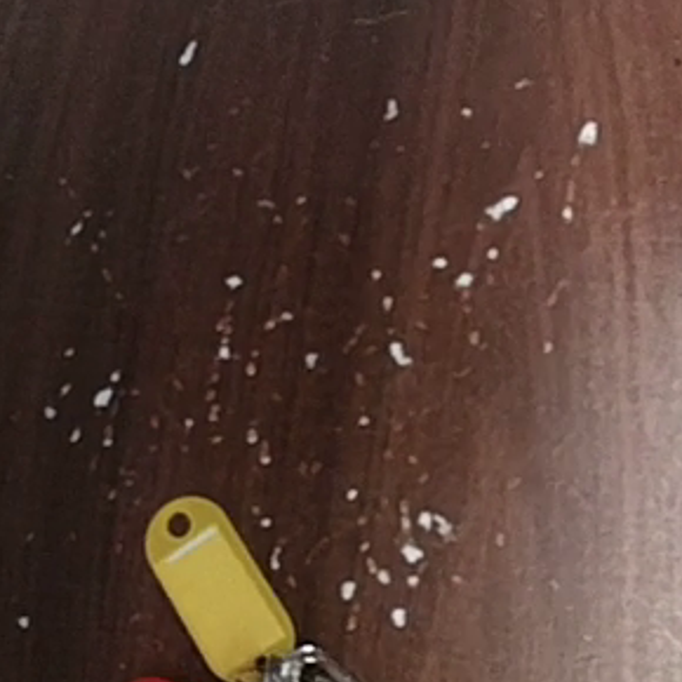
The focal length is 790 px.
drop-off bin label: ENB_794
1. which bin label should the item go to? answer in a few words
bin ENB_794
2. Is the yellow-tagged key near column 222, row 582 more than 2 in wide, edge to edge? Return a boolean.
False
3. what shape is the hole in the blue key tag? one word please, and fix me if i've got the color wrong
yellow
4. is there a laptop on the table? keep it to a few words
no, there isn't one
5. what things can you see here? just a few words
a plastic tag, metal ring, white crumbs, wooden surface
